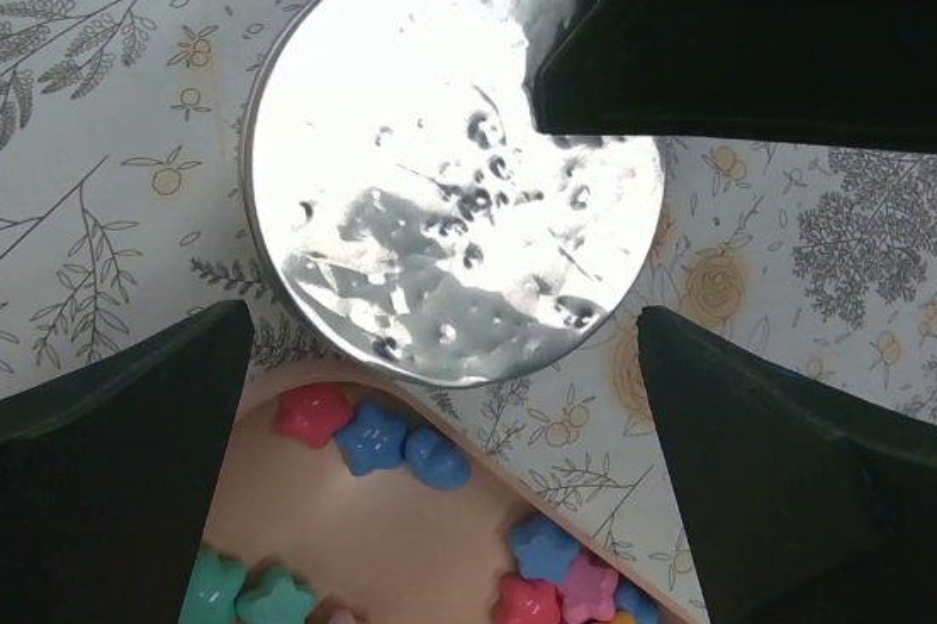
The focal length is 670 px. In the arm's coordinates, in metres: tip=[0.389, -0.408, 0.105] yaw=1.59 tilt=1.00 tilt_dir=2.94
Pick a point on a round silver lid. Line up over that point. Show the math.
Round silver lid: pixel (455, 243)
Where the gripper would land: (442, 320)
Gap right in the image ≈ -0.006 m
Gap up in the image ≈ 0.015 m
Image right, in the arm's axes = (cos(yaw), sin(yaw)) = (cos(1.59), sin(1.59)) = (-0.019, 1.000)
Image up, in the arm's axes = (-sin(yaw), cos(yaw)) = (-1.000, -0.019)
Move = gap right · image right + gap up · image up = -0.006 · (-0.019, 1.000) + 0.015 · (-1.000, -0.019) = (-0.015, -0.006) m
Goal = tip + move = (0.389, -0.408) + (-0.015, -0.006) = (0.374, -0.414) m
Distance to move = √((-0.015)² + (-0.006)²) = 0.016 m
Lined up already (within 0.02 m)? 0.016 < 0.02, so yes
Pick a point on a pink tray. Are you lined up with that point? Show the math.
Pink tray: pixel (415, 557)
Where the gripper would land: (442, 320)
Gap right in the image ≈ 0.016 m, ignoring height (the point only appears left of the landing spot because of the viewpoint)
Gap up in the image ≈ -0.081 m
Image right, in the arm's axes = (cos(yaw), sin(yaw)) = (cos(1.59), sin(1.59)) = (-0.019, 1.000)
Image up, in the arm's axes = (-sin(yaw), cos(yaw)) = (-1.000, -0.019)
Move = gap right · image right + gap up · image up = 0.016 · (-0.019, 1.000) + (-0.081) · (-1.000, -0.019) = (0.081, 0.018) m
Goal = tip + move = (0.389, -0.408) + (0.081, 0.018) = (0.470, -0.390) m
Distance to move = √(0.081² + 0.018²) = 0.083 m
Lined up (within 0.02 m)? 0.083 ≥ 0.02, so no
